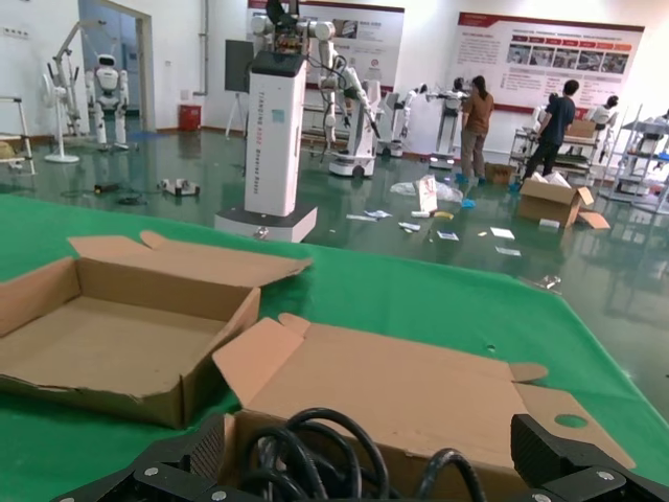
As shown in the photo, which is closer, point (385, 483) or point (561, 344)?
point (385, 483)

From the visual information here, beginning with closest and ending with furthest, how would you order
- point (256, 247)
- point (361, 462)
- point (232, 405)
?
point (361, 462) → point (232, 405) → point (256, 247)

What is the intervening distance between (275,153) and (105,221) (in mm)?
1838

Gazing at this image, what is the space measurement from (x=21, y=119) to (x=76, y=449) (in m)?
5.08

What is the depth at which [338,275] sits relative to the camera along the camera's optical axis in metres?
0.67

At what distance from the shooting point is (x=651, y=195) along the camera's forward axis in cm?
546.5

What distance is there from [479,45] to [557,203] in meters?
3.11

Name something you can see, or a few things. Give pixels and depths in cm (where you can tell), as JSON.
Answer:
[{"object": "lid", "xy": [417, 388], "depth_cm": 37.7}, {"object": "cords", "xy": [324, 451]}]

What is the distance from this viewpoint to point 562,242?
12.743ft

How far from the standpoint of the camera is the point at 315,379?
36.5 centimetres

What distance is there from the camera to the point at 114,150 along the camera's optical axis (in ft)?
18.21

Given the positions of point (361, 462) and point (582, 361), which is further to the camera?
point (582, 361)

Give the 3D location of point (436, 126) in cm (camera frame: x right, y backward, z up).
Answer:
(161.0, -660.6, 205.9)

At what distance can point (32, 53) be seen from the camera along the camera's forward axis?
4546 mm

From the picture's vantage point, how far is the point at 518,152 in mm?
6264

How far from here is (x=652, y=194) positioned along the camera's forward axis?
545.9 centimetres

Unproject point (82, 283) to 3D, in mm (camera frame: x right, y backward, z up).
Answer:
(-327, -521, -39)

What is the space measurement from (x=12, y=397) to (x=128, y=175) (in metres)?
4.64
